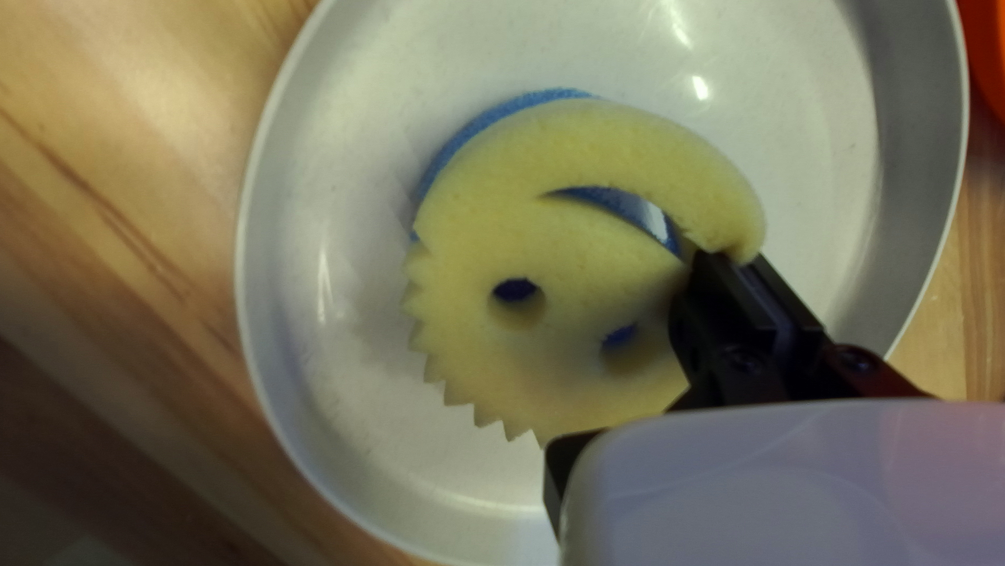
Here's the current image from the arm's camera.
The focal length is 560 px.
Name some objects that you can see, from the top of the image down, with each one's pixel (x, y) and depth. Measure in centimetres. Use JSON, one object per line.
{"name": "orange plastic object", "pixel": [980, 73], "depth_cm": 20.3}
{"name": "white plastic bowl", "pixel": [847, 119], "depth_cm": 20.4}
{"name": "blue sponge", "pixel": [644, 215], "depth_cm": 14.9}

